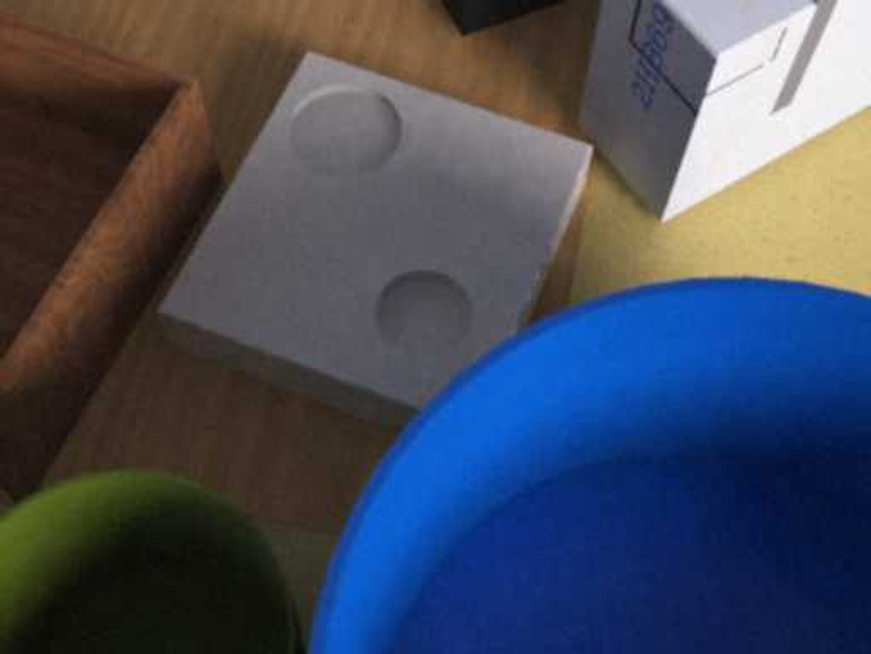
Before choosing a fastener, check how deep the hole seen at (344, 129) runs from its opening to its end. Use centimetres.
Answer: 0.3 cm
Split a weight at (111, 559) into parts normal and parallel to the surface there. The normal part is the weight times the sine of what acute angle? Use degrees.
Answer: 2°
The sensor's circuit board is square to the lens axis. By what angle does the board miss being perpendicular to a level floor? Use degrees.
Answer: 63°
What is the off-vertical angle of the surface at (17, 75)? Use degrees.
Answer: 0°
